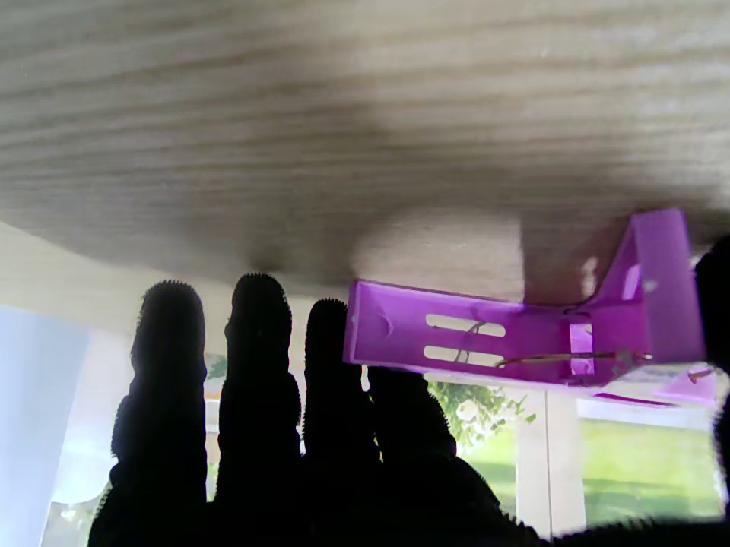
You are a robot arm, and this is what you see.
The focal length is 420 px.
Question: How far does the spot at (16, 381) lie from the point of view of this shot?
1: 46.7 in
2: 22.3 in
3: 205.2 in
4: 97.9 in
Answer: 2

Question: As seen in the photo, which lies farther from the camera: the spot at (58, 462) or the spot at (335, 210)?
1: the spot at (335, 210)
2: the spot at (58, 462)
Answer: 2

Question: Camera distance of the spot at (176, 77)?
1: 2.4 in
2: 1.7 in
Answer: 1

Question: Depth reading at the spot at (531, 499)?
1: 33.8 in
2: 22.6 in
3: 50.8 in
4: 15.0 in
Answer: 2

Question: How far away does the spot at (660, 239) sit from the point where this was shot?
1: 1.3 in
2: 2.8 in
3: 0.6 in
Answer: 2

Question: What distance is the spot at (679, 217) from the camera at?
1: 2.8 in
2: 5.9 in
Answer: 1

